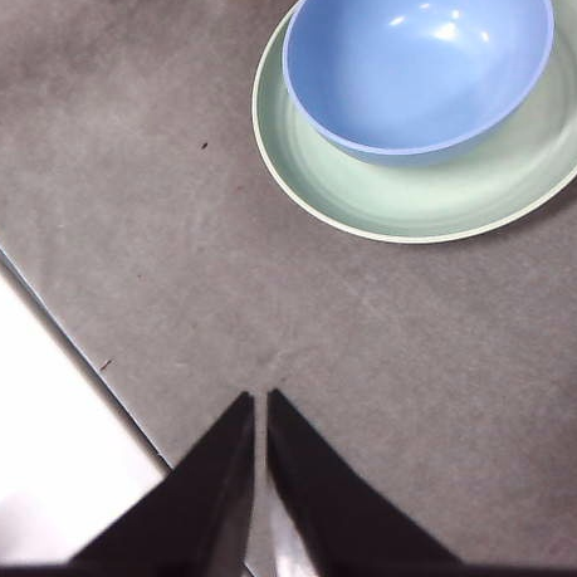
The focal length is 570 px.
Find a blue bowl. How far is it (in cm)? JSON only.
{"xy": [407, 67], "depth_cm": 35.1}
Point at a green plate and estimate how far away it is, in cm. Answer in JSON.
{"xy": [467, 196], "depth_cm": 31.9}
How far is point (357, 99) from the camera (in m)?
0.351
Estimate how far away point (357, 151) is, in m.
0.285
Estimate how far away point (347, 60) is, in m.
0.352
